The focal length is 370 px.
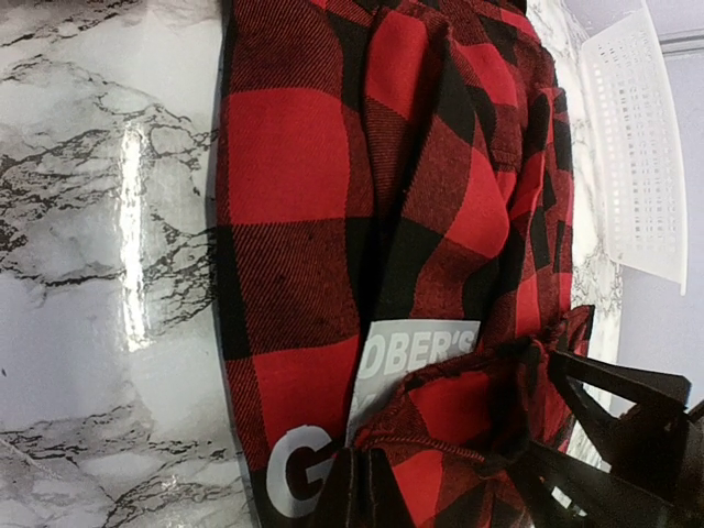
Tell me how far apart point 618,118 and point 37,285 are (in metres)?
0.486

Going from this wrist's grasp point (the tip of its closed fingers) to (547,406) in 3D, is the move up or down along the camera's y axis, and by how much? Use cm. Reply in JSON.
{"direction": "down", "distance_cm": 1.9}

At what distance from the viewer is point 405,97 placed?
11.8 centimetres

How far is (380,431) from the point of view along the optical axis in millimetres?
115

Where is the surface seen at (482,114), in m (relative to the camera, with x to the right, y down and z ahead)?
(0.054, -0.069, 0.148)

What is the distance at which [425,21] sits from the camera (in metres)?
0.117

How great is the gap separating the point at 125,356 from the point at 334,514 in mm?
68

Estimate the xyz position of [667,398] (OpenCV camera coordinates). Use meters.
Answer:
(0.145, 0.060, 0.126)

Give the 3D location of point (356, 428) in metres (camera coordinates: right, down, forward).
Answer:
(-0.001, 0.057, 0.126)

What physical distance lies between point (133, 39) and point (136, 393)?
0.102 meters

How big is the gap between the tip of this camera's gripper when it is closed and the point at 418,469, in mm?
37

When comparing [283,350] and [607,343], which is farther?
[607,343]

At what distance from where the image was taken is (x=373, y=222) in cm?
12.3

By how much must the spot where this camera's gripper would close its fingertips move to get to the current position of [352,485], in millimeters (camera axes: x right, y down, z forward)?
(-2, -6, -21)

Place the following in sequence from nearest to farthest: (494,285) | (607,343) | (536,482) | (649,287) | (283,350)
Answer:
(283,350), (536,482), (494,285), (607,343), (649,287)

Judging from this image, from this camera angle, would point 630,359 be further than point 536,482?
Yes

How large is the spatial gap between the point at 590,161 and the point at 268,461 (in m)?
0.416

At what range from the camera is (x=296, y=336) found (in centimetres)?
10.7

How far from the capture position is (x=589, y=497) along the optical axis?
0.102 m

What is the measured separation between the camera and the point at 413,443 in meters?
0.117

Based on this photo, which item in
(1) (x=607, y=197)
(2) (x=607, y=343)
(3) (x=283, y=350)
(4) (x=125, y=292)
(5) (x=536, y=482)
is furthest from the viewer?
(2) (x=607, y=343)

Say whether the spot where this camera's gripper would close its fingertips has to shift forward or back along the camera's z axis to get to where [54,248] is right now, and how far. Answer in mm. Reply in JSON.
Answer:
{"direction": "back", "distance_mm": 21}

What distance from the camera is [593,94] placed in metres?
0.345

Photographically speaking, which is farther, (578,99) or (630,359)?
(630,359)

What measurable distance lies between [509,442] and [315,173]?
13.3 centimetres

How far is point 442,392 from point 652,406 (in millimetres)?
110

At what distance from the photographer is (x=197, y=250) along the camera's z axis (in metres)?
0.099
